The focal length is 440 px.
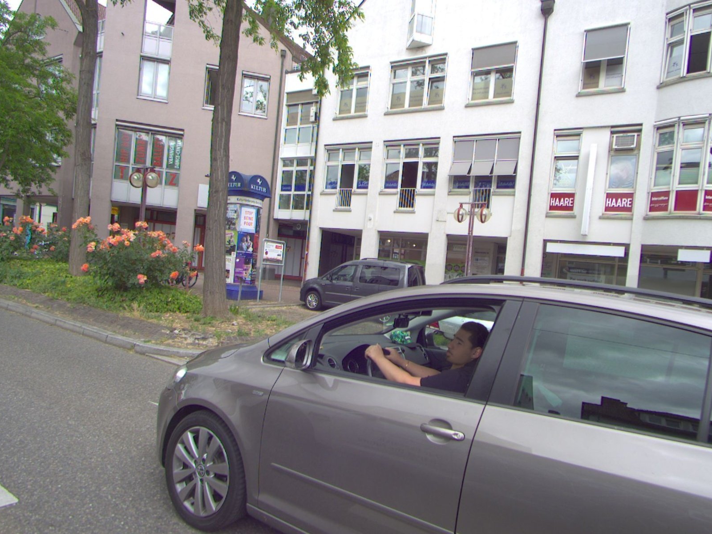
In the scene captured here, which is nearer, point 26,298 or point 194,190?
point 26,298

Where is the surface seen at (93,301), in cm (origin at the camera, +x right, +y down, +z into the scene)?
(-520, 67, 898)

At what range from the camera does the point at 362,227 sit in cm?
2008

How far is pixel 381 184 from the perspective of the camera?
19.8 m

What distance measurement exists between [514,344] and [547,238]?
591 inches

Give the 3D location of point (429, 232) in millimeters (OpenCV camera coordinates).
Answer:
(3079, -1383, 18213)

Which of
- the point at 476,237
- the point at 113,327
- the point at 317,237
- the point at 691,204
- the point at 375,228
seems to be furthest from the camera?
the point at 317,237

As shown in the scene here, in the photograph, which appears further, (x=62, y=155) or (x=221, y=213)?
(x=62, y=155)

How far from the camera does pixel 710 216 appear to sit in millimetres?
12750

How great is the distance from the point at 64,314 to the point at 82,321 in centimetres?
72

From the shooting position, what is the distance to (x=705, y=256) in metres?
12.9

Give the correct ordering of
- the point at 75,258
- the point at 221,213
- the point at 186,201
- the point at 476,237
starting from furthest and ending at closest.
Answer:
the point at 186,201 → the point at 476,237 → the point at 75,258 → the point at 221,213

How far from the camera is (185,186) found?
2385cm

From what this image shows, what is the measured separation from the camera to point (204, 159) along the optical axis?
24.0 m

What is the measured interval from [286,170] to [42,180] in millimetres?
10824

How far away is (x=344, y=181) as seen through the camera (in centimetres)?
2334

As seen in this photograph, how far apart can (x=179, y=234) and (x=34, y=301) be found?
15.0 meters

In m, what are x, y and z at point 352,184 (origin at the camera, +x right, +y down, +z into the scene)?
(-0.17, -4.32, 23.96)

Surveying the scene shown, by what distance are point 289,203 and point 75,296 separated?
16.4 meters

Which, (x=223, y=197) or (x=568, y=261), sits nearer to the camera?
(x=223, y=197)

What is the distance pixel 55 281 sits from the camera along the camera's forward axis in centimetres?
1055

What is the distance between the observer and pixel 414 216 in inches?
735

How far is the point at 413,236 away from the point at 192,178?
12243 mm
